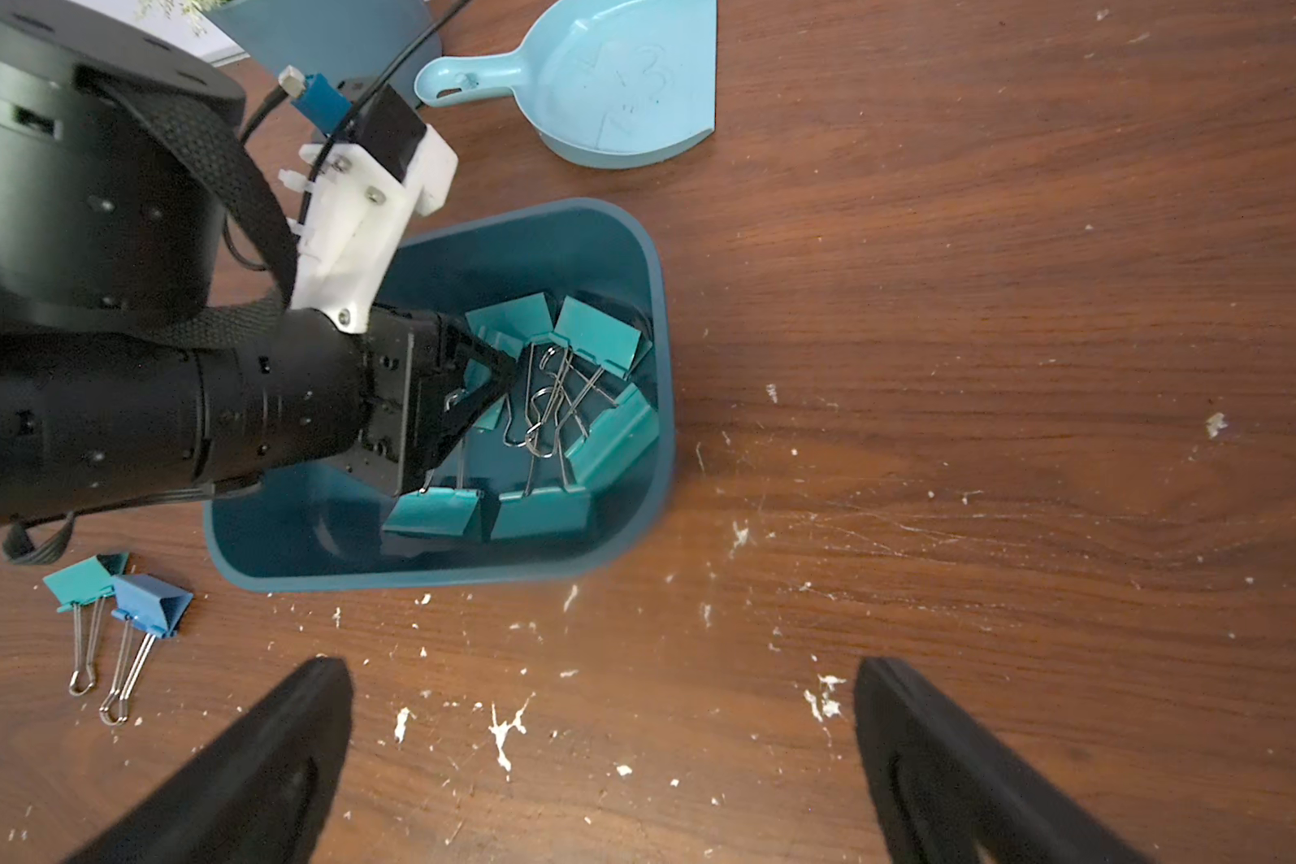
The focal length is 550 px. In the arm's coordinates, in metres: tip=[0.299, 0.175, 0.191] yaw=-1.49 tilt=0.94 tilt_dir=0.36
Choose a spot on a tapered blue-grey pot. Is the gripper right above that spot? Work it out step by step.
Tapered blue-grey pot: at (335, 19)
Going straight down, the gripper lands at: (707, 665)
Offset right in the image ≈ -0.190 m
Offset up in the image ≈ 0.349 m
Image right, in the arm's axes = (cos(yaw), sin(yaw)) = (cos(-1.49), sin(-1.49)) = (0.081, -0.997)
Image up, in the arm's axes = (-sin(yaw), cos(yaw)) = (0.997, 0.081)
Move = offset right · image right + offset up · image up = -0.190 · (0.081, -0.997) + 0.349 · (0.997, 0.081) = (0.333, 0.218) m
New position = tip + move = (0.299, 0.175) + (0.333, 0.218) = (0.632, 0.393) m
Length of the move = √(0.333² + 0.218²) = 0.398 m
Lined up (within 0.02 m)? 0.398 ≥ 0.02, so no
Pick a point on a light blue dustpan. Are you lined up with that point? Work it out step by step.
Light blue dustpan: at (611, 73)
Going straight down, the gripper lands at: (707, 665)
Offset right in the image ≈ -0.031 m
Offset up in the image ≈ 0.343 m
Image right, in the arm's axes = (cos(yaw), sin(yaw)) = (cos(-1.49), sin(-1.49)) = (0.081, -0.997)
Image up, in the arm's axes = (-sin(yaw), cos(yaw)) = (0.997, 0.081)
Move = offset right · image right + offset up · image up = -0.031 · (0.081, -0.997) + 0.343 · (0.997, 0.081) = (0.339, 0.059) m
New position = tip + move = (0.299, 0.175) + (0.339, 0.059) = (0.638, 0.234) m
Length of the move = √(0.339² + 0.059²) = 0.344 m
Lined up (within 0.02 m)? 0.344 ≥ 0.02, so no
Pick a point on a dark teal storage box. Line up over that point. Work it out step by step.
Dark teal storage box: at (296, 536)
Going straight down, the gripper lands at: (707, 665)
Offset right in the image ≈ -0.226 m
Offset up in the image ≈ 0.058 m
Image right, in the arm's axes = (cos(yaw), sin(yaw)) = (cos(-1.49), sin(-1.49)) = (0.081, -0.997)
Image up, in the arm's axes = (-sin(yaw), cos(yaw)) = (0.997, 0.081)
Move = offset right · image right + offset up · image up = -0.226 · (0.081, -0.997) + 0.058 · (0.997, 0.081) = (0.040, 0.230) m
New position = tip + move = (0.299, 0.175) + (0.040, 0.230) = (0.339, 0.405) m
Length of the move = √(0.040² + 0.230²) = 0.233 m
Already lined up (within 0.02 m)? 0.233 ≥ 0.02, so no
